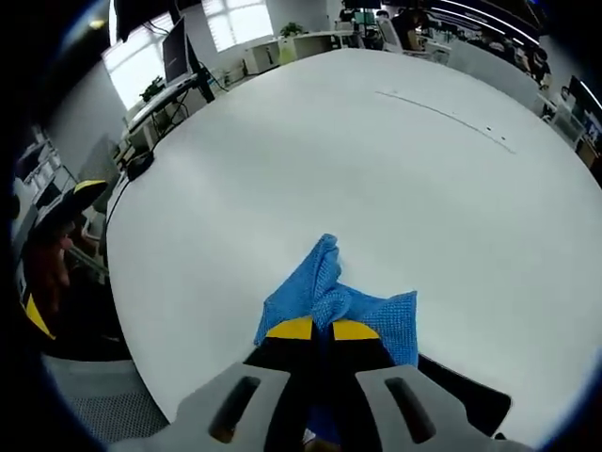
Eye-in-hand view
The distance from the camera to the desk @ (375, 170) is 7.8 inches.
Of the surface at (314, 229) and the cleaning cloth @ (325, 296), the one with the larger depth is the surface at (314, 229).
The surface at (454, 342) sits 3.9 inches from the camera.
